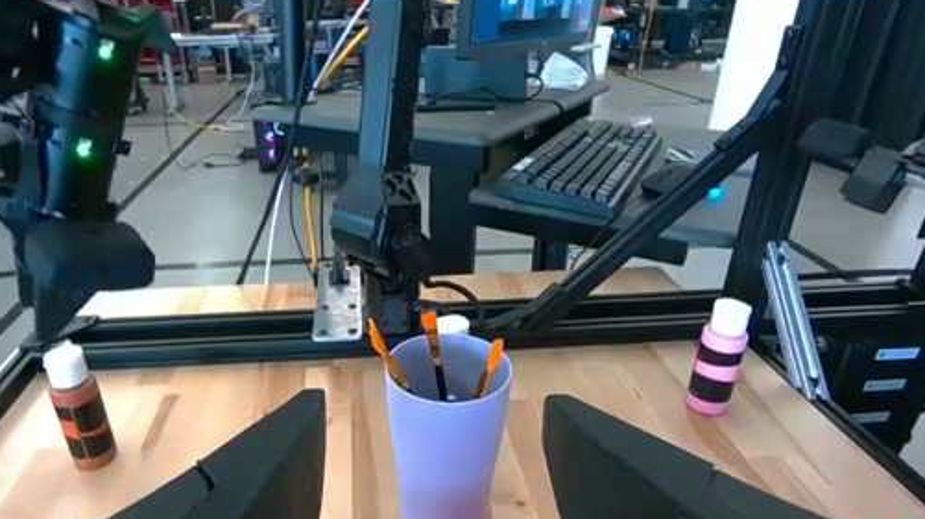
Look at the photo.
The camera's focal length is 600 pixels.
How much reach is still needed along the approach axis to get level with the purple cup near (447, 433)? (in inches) 8.0 in
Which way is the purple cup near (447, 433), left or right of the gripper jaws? right
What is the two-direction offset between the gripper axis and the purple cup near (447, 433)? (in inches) right 1.0 in; down 5.0 in
